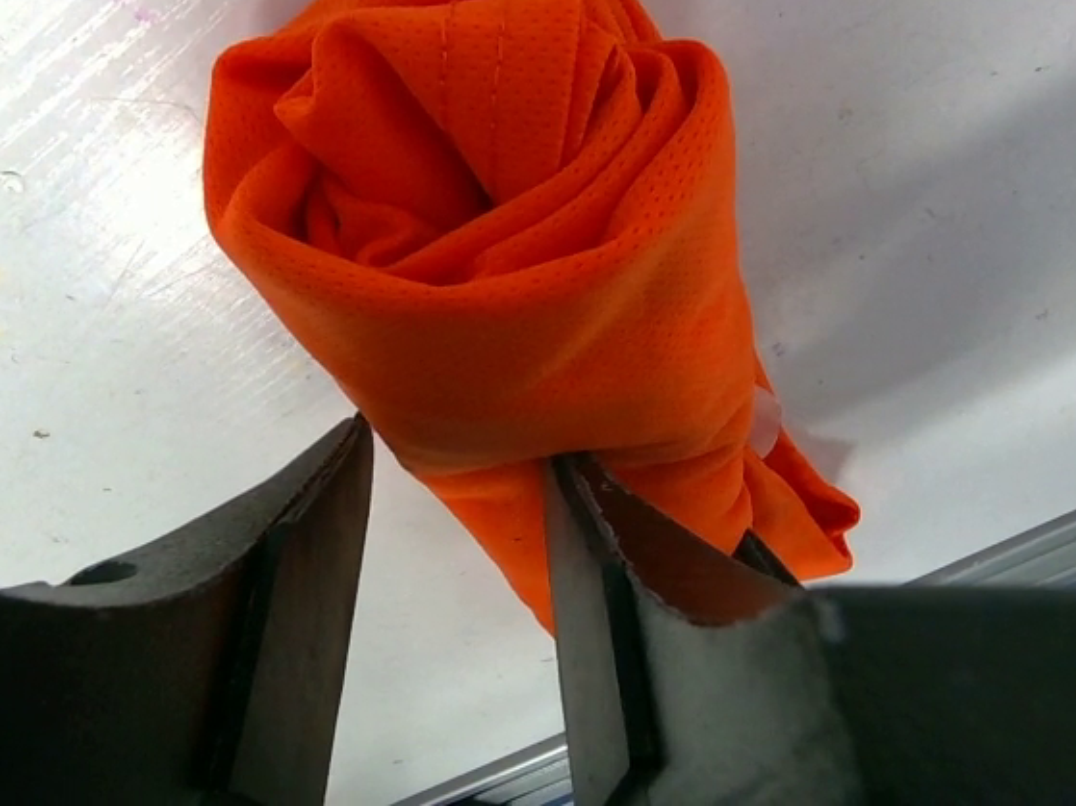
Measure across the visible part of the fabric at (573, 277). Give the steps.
Physical size ≈ 6.6 cm
Opposite edges: (382, 435), (733, 147)
Size in pixels = √((733 − 382)² + (435 − 147)²) = 454 px
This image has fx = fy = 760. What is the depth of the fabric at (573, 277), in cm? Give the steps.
Distance = focal length × physical size ÷ size in pixels = 760 × 6.6 ÷ 454 = 11.0 cm
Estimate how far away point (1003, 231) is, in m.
0.173
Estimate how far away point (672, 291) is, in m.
0.105
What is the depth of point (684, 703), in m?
0.054
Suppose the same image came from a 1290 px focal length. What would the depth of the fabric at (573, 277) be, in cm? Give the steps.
Distance = focal length × physical size ÷ size in pixels = 1290 × 6.6 ÷ 454 = 18.8 cm
